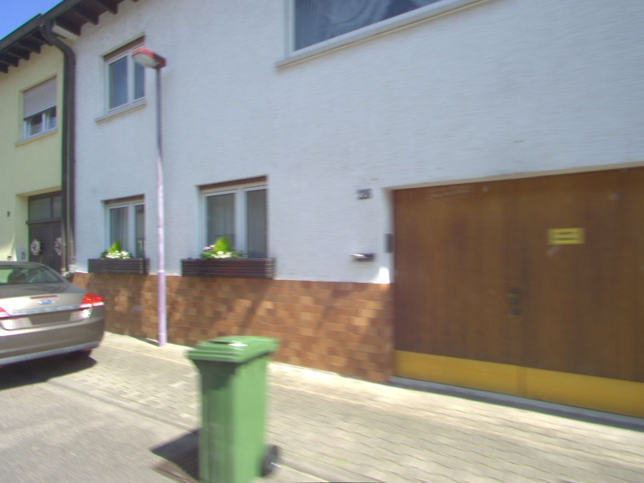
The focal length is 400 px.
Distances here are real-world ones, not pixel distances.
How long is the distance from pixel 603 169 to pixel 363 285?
262 cm

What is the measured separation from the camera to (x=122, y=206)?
797cm

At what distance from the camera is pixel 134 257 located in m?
7.58

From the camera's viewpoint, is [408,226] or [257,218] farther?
[257,218]

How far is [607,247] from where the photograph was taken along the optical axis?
358 centimetres

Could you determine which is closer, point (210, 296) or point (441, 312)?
point (441, 312)

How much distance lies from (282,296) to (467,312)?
2.42 meters

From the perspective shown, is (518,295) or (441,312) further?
(441,312)

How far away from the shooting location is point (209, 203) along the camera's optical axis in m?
6.54

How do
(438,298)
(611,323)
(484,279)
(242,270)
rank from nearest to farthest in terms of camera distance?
(611,323)
(484,279)
(438,298)
(242,270)

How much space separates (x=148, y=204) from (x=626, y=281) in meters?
6.99

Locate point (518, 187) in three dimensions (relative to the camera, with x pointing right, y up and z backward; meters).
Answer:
(2.04, 0.54, -4.03)

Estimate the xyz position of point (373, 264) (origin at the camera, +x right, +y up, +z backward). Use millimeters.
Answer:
(605, -264, -4619)

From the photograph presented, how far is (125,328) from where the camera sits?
7490 mm

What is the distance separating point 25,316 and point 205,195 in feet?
9.33

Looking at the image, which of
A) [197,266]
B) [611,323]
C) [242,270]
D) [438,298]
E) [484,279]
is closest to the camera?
[611,323]

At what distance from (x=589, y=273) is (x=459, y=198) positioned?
4.74 feet

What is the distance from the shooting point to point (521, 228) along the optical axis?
4.00m

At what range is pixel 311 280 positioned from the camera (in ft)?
16.9

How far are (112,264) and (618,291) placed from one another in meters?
7.70

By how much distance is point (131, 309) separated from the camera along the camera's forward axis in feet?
24.4

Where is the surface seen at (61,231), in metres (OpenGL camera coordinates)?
(-6.17, 0.23, -9.65)

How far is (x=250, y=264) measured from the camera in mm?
5500
